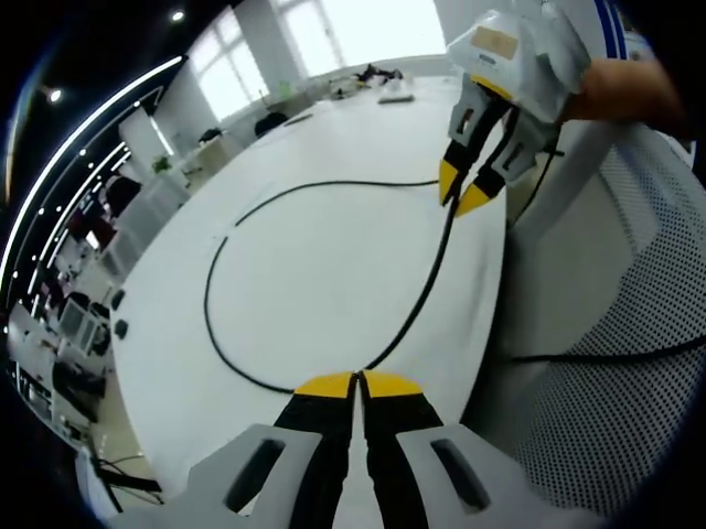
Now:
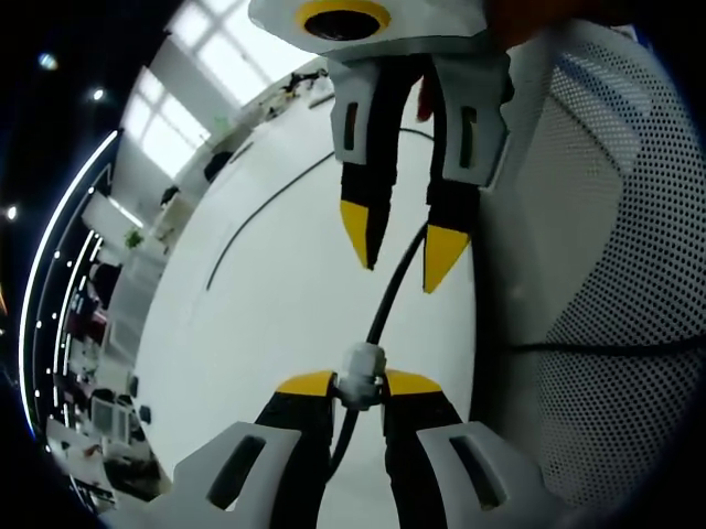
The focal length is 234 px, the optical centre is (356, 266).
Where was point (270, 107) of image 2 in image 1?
[339, 88]
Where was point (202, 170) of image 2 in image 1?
[253, 123]
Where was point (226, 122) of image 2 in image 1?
[288, 87]
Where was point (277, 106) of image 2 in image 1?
[346, 89]
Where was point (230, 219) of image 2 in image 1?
[273, 176]
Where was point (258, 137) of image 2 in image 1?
[319, 111]
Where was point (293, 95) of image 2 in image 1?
[365, 85]
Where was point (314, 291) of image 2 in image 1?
[350, 263]
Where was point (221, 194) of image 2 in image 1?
[264, 152]
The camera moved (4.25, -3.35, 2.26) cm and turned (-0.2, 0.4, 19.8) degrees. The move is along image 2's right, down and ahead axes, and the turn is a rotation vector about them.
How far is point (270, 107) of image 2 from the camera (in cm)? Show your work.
Same point in image 1: (339, 88)
Lens distortion: too large to triangulate
Depth ≈ 111.7 cm
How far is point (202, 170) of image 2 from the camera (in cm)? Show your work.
Same point in image 1: (253, 123)
Lens distortion: too large to triangulate
Depth ≈ 129.4 cm
